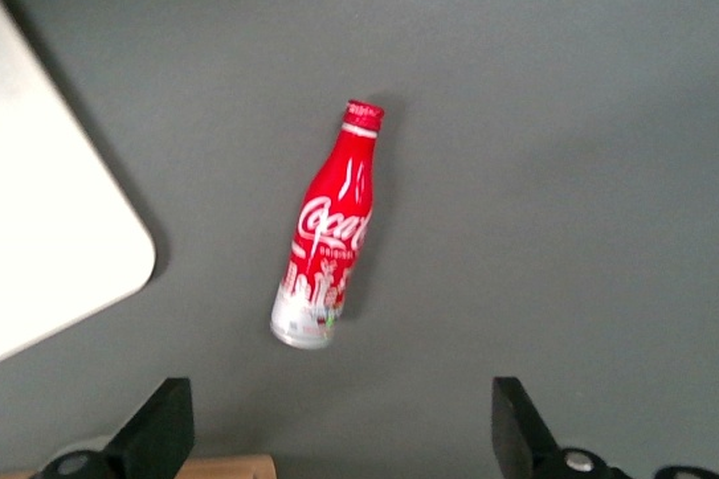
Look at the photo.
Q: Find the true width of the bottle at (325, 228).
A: 5.0cm.
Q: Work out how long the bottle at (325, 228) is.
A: 18.6cm.
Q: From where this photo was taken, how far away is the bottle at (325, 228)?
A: 35.7cm.
